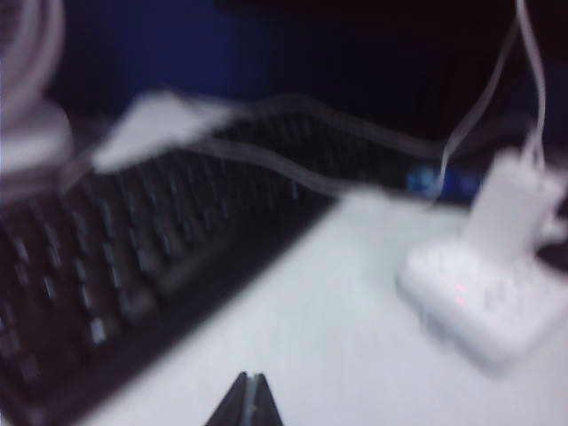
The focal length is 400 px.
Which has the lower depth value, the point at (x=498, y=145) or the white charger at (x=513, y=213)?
The white charger at (x=513, y=213)
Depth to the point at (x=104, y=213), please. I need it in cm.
26.3 centimetres
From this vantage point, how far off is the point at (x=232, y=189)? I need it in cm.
31.1 centimetres
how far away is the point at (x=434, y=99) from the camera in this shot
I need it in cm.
49.9 centimetres
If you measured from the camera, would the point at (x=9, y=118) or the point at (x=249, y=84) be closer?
The point at (x=9, y=118)
